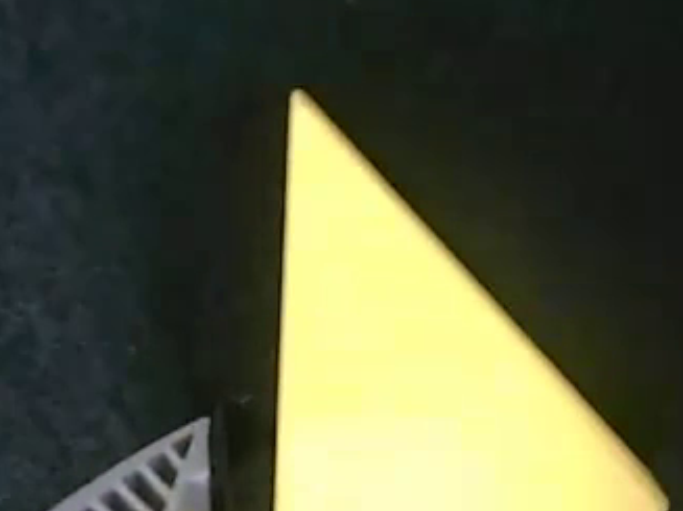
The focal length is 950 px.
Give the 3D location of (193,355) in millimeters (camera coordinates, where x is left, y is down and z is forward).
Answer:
(18, 12, 115)

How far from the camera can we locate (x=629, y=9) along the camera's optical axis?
0.102 metres

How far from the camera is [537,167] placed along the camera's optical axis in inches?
4.26

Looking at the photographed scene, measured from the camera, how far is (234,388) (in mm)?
117

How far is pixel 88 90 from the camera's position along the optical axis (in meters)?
0.102

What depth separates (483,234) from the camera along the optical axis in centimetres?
11.1

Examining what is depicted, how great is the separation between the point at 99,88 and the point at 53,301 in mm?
26

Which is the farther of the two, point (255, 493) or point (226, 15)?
point (255, 493)

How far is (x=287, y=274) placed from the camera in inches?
4.26

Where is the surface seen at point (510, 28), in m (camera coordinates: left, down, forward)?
(-0.018, -0.024, 0.102)

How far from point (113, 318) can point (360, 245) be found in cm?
3.1

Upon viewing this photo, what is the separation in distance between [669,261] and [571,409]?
2.1cm

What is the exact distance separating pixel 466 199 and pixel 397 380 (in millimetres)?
23

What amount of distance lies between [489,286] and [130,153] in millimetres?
44

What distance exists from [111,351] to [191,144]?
28mm

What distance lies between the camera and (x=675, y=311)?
0.380ft

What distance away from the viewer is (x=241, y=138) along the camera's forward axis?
0.105 meters

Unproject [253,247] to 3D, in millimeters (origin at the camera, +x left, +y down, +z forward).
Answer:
(10, -1, 110)

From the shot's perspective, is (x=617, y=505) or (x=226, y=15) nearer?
(x=226, y=15)

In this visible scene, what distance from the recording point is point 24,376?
11.4 centimetres
